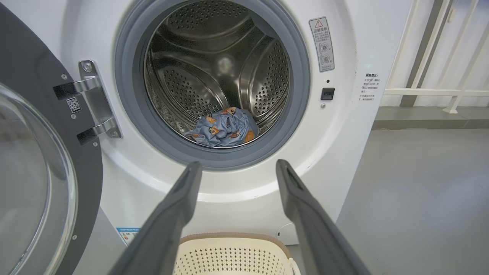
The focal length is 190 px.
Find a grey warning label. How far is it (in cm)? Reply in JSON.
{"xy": [318, 24], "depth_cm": 27.3}
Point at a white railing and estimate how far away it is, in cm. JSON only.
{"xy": [416, 92], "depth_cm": 120.1}
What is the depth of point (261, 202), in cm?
42.5
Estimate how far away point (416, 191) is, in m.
0.70
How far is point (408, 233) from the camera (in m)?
0.55
